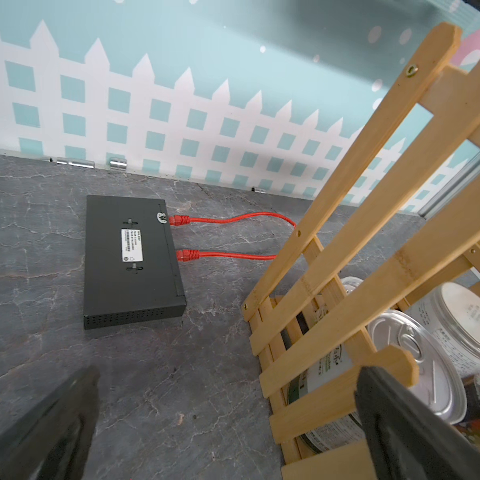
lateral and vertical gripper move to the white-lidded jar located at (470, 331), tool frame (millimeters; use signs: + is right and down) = (+240, +111)
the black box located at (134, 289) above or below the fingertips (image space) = above
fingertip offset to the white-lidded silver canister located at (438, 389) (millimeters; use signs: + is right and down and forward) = (+147, +85, +57)
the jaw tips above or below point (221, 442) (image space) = above
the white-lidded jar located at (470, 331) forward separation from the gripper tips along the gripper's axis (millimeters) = 130
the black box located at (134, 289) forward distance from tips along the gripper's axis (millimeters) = 161
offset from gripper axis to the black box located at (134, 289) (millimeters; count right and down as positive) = (-93, +86)
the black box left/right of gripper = left
